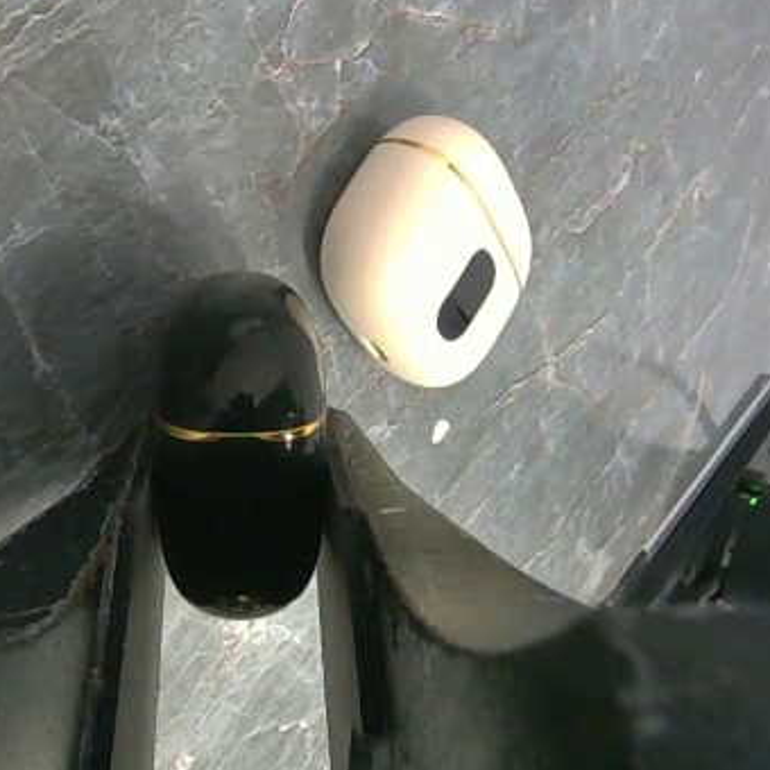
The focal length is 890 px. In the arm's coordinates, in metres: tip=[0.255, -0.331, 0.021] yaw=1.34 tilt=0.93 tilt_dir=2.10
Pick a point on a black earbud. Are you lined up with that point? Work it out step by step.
Black earbud: pixel (238, 465)
Where the gripper would land if it went straight down: (192, 410)
Gap right in the image: about -0.025 m (as if seen from straight overhead; perspective puts the point's pixel right of the landing spot)
Gap up in the image: about 0.012 m (as if seen from straight overhead; perspective puts the point's pixel below the landing spot)
Image right, in the arm's axes = (cos(yaw), sin(yaw)) = (cos(1.34), sin(1.34)) = (0.229, 0.973)
Image up, in the arm's axes = (-sin(yaw), cos(yaw)) = (-0.973, 0.229)
Move = gap right * image right + gap up * image up = -0.025 * (0.229, 0.973) + 0.012 * (-0.973, 0.229) = (-0.017, -0.022) m
New position = tip + move = (0.255, -0.331) + (-0.017, -0.022) = (0.238, -0.353) m
Length of the move = sqrt((-0.017)^2 + (-0.022)^2) = 0.028 m
Lined up (within 0.02 m)? 0.028 >= 0.02, so no
